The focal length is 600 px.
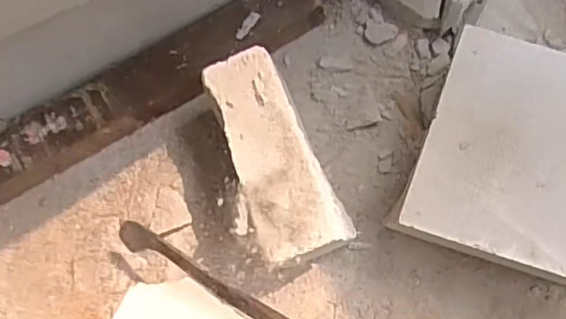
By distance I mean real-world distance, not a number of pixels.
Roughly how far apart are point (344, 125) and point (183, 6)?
22.5 cm

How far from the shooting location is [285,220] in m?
0.547

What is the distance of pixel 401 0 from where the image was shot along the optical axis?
0.635 meters

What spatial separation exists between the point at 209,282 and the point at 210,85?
0.185 metres

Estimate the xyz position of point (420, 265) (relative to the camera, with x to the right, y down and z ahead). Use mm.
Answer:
(148, 114, 620)

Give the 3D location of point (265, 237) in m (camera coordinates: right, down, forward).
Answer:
(-0.014, 0.073, 0.553)

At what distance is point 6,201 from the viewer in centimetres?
69.6

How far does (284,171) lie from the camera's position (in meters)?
0.559

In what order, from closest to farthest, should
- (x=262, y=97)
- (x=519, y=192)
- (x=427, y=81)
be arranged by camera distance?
(x=519, y=192) → (x=262, y=97) → (x=427, y=81)

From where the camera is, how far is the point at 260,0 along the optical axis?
655mm

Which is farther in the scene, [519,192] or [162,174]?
[162,174]

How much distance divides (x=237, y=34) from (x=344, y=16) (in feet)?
0.395

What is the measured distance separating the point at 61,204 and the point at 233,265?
0.797ft

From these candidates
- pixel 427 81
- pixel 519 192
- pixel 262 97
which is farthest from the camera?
pixel 427 81

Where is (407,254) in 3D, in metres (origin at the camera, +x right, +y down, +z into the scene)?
(0.135, 0.102, 0.627)

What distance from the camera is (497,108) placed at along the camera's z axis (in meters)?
0.534

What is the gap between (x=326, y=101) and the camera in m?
0.667

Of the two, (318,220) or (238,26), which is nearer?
(318,220)

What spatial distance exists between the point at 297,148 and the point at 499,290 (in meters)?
0.262

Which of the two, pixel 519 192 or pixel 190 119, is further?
pixel 190 119

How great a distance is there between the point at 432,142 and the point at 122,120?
327mm

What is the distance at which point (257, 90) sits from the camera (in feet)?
1.888

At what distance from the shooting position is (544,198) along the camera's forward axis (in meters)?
0.512
